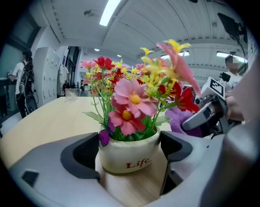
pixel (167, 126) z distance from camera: 0.282 m
